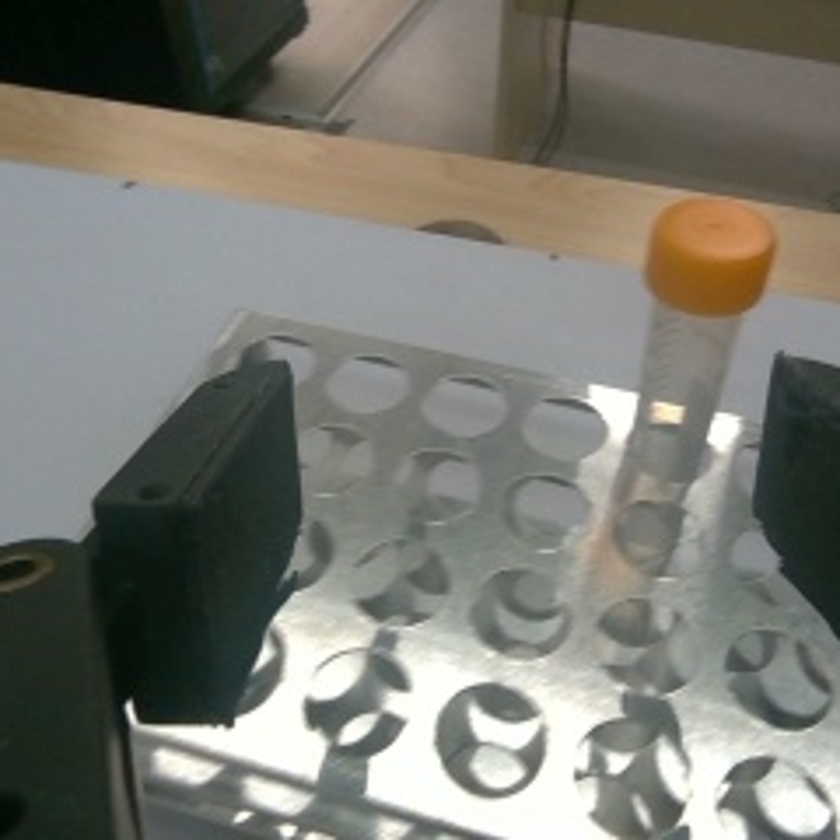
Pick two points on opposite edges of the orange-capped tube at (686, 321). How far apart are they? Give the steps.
True size ≈ 5.7 cm
Opposite edges: (638, 469), (727, 200)
Size in pixels = √((727 - 638)² + (469 - 200)²) = 283 px
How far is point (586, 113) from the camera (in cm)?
182.1
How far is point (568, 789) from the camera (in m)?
0.12
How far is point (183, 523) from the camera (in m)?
0.07
